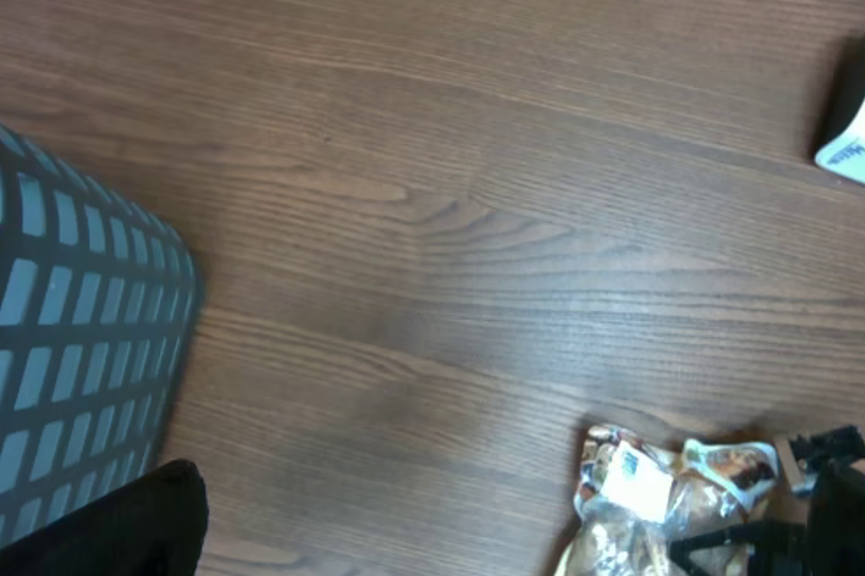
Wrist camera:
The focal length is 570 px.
Measured along the approach axis, the fingertips are short of the grey gridded bin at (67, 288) by 15.0cm.
Centering the tool tip on the grey gridded bin calls for a sideways translation of 18.7cm left.
